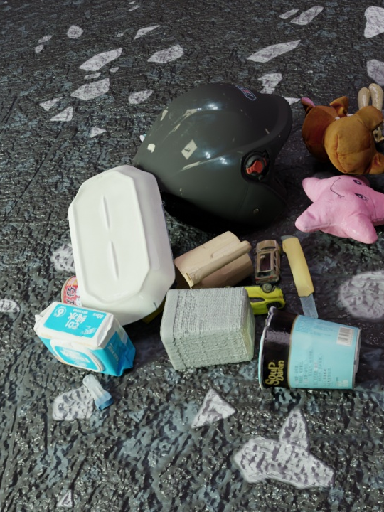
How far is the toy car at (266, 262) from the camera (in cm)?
103.0
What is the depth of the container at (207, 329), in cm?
91.8
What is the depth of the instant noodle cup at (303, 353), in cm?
84.5
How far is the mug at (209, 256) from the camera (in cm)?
98.7
